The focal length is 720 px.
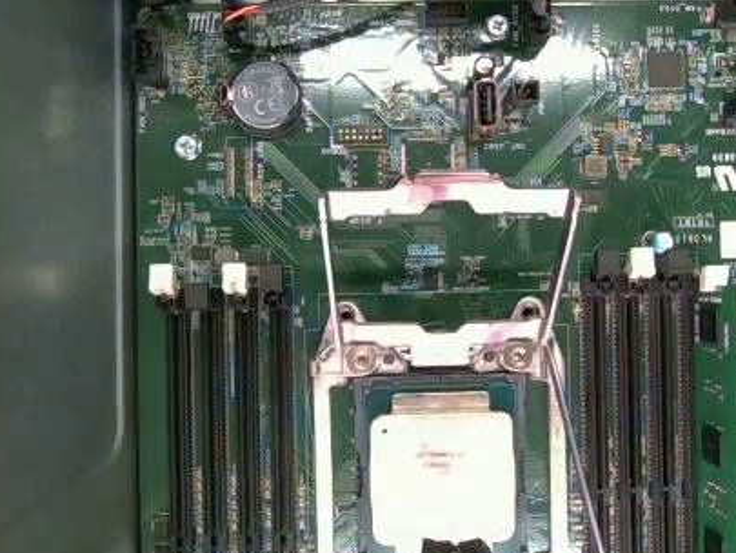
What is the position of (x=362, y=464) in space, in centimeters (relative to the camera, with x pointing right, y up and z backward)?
(-0.1, -5.5, -21.3)

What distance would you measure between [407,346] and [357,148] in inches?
2.43

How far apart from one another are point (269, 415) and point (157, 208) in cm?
7.1

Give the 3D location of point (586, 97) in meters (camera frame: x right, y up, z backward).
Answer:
(0.067, 0.055, -0.217)

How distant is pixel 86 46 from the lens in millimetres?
196

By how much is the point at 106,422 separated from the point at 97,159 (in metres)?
0.074

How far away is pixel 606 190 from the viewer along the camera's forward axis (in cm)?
21.6

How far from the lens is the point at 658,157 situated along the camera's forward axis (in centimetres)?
21.6

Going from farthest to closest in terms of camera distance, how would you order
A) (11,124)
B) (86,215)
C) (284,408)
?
(284,408) → (86,215) → (11,124)

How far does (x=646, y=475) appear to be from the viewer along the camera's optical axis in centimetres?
21.2

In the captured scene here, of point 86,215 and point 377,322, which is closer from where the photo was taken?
point 86,215

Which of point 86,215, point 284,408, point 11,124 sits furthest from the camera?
point 284,408

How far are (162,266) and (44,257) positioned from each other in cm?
3.6

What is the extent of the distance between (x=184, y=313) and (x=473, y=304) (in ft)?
0.281

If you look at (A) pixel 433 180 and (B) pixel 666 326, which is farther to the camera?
(B) pixel 666 326

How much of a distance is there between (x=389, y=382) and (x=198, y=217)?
0.076 m

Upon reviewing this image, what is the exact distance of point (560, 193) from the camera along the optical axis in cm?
16.2

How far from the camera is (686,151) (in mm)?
215

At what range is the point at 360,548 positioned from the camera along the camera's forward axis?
0.214 metres

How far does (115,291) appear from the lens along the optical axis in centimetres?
21.5

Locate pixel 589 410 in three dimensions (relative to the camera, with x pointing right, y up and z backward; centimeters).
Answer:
(6.7, -4.0, -21.3)

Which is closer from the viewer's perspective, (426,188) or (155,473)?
(426,188)

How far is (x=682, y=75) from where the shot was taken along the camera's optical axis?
0.708 ft
